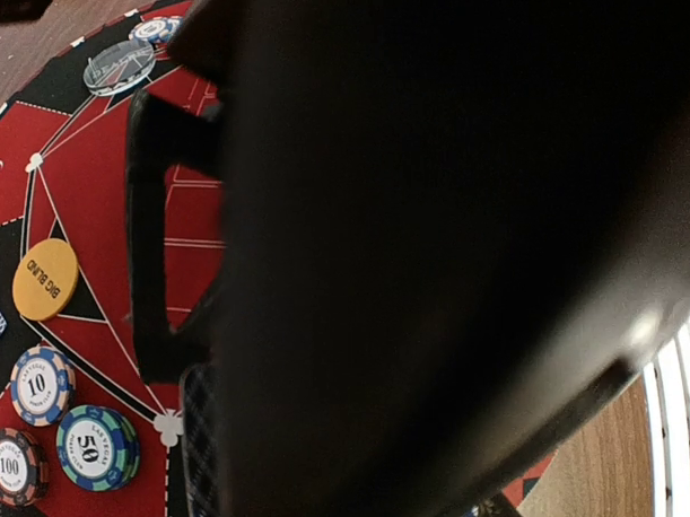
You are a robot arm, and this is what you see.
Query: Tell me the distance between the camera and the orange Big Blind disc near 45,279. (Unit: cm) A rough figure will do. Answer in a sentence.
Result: The camera is separated from the orange Big Blind disc near 45,279 by 17 centimetres.
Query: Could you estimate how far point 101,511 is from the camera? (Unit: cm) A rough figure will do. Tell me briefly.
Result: Point 101,511 is at a depth of 13 centimetres.
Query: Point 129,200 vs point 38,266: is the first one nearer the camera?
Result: Yes
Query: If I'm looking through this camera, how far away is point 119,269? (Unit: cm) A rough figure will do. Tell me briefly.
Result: The depth of point 119,269 is 18 centimetres.
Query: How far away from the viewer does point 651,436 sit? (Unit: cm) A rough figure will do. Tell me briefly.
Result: The camera's distance to point 651,436 comes out to 16 centimetres.
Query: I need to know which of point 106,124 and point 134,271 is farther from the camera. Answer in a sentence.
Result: In this photo, of point 106,124 and point 134,271, the more distant one is point 106,124.
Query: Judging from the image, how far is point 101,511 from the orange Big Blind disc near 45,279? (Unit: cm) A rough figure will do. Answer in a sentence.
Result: Between point 101,511 and the orange Big Blind disc near 45,279, the distance is 12 centimetres.
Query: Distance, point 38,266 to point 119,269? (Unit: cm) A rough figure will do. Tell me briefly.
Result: The Euclidean distance from point 38,266 to point 119,269 measures 6 centimetres.
